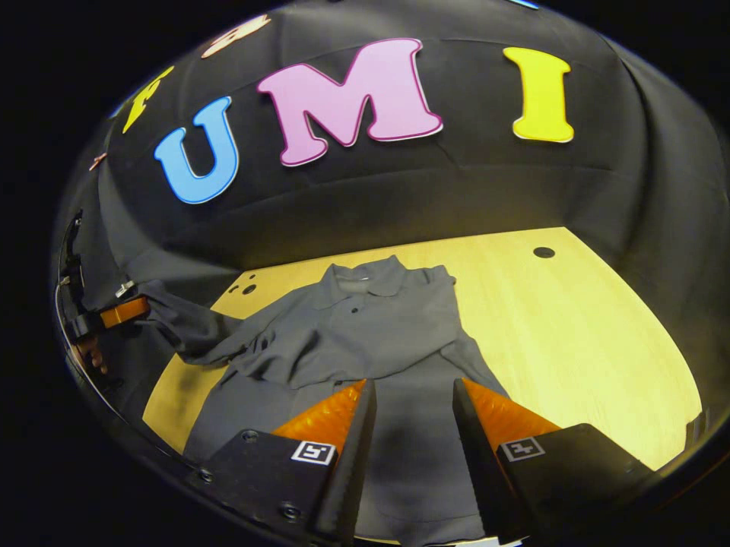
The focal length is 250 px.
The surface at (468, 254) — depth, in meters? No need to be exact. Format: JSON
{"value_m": 0.55}
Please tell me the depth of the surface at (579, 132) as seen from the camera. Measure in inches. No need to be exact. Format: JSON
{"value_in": 12}
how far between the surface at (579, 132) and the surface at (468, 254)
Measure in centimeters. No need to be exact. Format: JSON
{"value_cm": 47}
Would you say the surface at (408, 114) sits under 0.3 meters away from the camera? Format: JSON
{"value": false}
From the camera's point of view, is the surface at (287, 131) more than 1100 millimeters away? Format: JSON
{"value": false}
